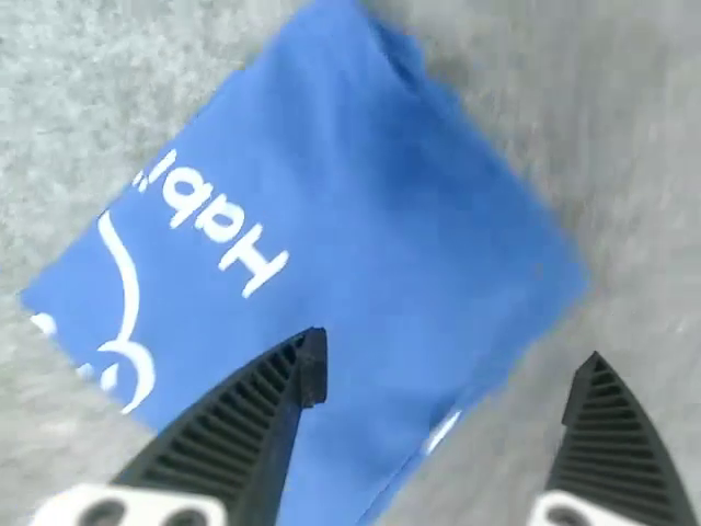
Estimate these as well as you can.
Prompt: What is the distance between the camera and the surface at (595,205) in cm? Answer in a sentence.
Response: The distance between the camera and the surface at (595,205) comes out to 18.6 cm.

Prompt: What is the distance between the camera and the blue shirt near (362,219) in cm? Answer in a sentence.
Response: The distance between the camera and the blue shirt near (362,219) comes out to 19.0 cm.

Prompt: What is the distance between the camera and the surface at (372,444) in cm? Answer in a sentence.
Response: The distance between the camera and the surface at (372,444) comes out to 20.9 cm.

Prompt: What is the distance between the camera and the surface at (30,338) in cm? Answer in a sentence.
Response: The distance between the camera and the surface at (30,338) comes out to 20.7 cm.

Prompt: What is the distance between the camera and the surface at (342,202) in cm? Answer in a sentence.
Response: The distance between the camera and the surface at (342,202) comes out to 18.9 cm.

